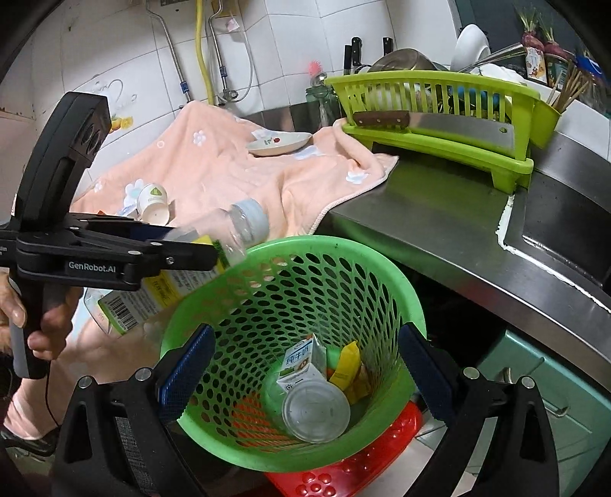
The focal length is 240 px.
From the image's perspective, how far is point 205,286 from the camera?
0.278 metres

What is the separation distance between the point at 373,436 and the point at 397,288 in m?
0.141

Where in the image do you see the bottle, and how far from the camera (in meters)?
(183, 275), 0.150 meters

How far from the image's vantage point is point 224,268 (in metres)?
0.170

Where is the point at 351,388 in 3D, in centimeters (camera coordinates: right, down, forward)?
(7.3, 19.9, 32.1)

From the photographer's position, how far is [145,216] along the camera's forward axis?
0.332 m

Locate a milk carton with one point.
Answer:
[302,361]

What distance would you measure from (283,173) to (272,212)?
0.087 m

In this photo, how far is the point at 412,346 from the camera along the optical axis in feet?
0.300

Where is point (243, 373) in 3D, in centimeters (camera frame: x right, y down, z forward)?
(-10.0, 18.5, 34.5)

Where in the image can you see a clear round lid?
[316,413]

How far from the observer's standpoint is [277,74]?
579mm

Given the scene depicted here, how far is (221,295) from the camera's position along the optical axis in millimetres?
300

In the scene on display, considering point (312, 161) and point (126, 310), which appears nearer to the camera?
point (126, 310)

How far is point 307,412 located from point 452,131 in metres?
0.455

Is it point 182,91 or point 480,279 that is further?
point 182,91

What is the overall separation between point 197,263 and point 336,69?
85.9 cm

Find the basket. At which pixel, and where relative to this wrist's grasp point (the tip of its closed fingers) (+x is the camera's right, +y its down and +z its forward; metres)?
(405, 291), offset (0.095, -0.007, 0.081)

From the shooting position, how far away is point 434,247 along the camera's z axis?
210 millimetres

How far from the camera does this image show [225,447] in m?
0.127

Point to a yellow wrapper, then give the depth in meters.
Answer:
(346, 367), 0.333 meters

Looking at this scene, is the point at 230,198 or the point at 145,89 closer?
the point at 230,198
